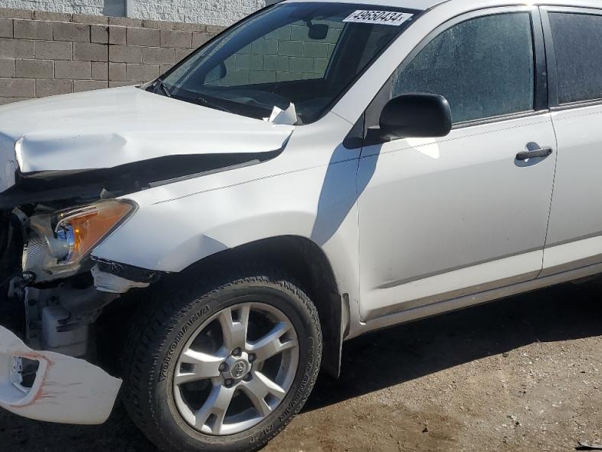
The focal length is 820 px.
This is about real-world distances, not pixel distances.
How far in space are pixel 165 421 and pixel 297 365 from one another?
1.98 feet

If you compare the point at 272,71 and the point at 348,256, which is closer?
the point at 348,256

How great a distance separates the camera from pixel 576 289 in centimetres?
566

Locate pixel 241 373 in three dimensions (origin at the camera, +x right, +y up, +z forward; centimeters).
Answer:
(-24, -58, 326)

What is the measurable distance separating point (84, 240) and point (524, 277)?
2.28 meters

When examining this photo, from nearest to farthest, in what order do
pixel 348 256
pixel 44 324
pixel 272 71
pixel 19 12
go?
pixel 44 324 → pixel 348 256 → pixel 272 71 → pixel 19 12

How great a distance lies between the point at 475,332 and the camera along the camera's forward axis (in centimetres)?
485

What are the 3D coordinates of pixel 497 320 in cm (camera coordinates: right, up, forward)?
(122, -58, 506)

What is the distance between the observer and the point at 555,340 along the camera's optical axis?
4.77 metres

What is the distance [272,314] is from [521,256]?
1.46 metres

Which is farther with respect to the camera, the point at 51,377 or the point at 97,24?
the point at 97,24

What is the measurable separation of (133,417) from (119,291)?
0.55 meters

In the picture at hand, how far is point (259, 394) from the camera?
3.32 metres

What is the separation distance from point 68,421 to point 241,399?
2.67ft

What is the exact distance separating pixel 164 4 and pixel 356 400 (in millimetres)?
12366

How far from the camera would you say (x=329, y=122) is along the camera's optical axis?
3.44 m

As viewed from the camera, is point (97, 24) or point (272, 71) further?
point (97, 24)

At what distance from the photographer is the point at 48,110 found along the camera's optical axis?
3.59 m

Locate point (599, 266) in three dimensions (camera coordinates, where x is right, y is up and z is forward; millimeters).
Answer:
(1654, -223, 4491)

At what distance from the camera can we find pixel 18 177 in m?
2.99

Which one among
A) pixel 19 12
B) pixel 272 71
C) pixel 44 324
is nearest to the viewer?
pixel 44 324

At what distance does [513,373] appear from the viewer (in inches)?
169

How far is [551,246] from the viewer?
4186 mm
